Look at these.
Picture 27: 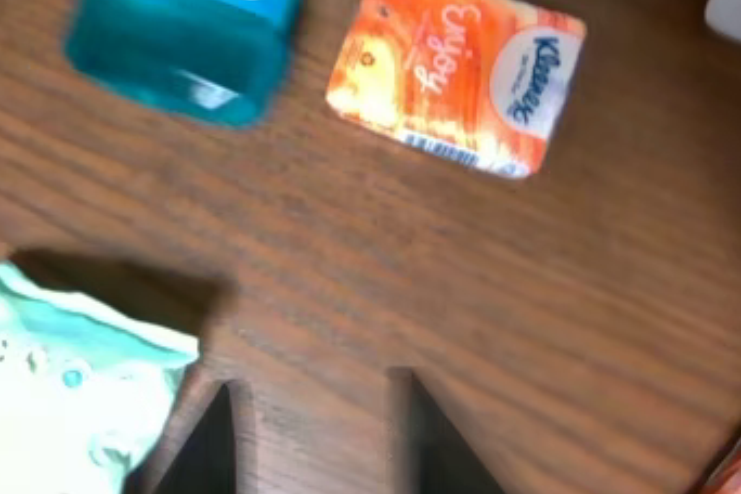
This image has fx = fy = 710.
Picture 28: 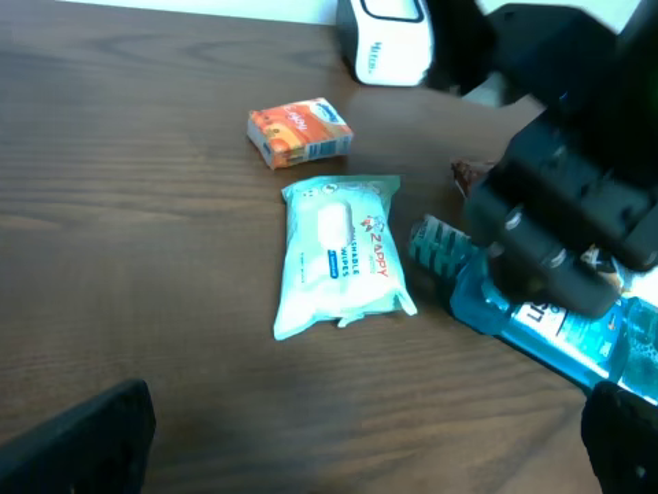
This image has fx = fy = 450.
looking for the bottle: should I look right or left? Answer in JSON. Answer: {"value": "right"}
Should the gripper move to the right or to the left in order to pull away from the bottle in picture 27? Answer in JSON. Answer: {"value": "right"}
